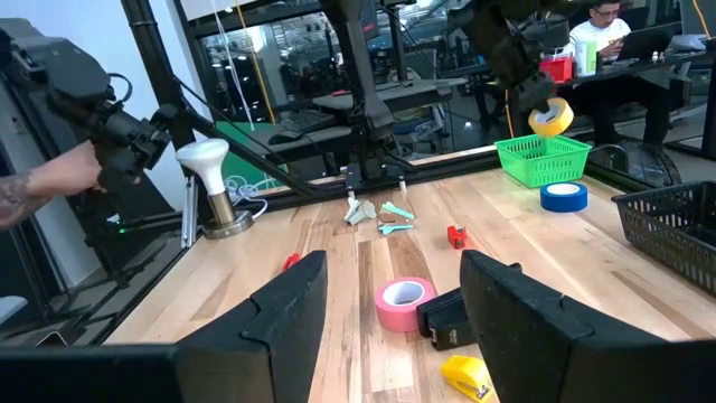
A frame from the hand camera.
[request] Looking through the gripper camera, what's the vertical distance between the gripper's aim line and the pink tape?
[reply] down 15.9 cm
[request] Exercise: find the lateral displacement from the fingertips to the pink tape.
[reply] right 3.3 cm
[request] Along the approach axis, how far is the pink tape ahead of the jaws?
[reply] 22.2 cm
